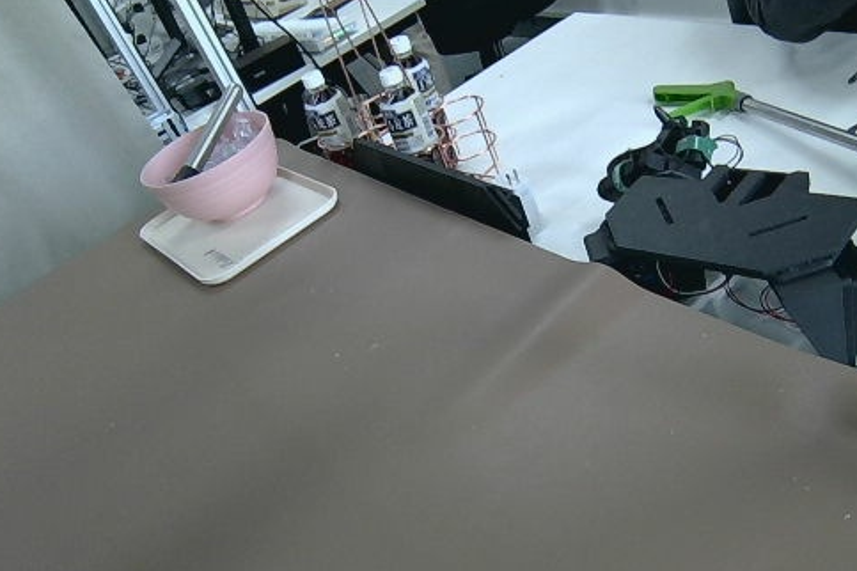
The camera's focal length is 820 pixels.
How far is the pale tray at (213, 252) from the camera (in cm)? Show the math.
True size ≈ 25.4 cm
Edges: (167, 257), (336, 192)
Apparent size = √((336 − 167)² + (257 − 192)²) = 181 px
Depth = focal length × true size / apparent size = 820 × 25.4 / 181 = 115.1 cm
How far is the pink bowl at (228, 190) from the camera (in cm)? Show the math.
True size ≈ 17.0 cm
Edges: (157, 195), (275, 153)
Apparent size = √((275 − 157)² + (195 − 153)²) = 125 px
Depth = focal length × true size / apparent size = 820 × 17.0 / 125 = 111.5 cm
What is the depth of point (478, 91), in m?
1.518
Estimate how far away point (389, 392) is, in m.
0.777
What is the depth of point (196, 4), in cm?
124.6
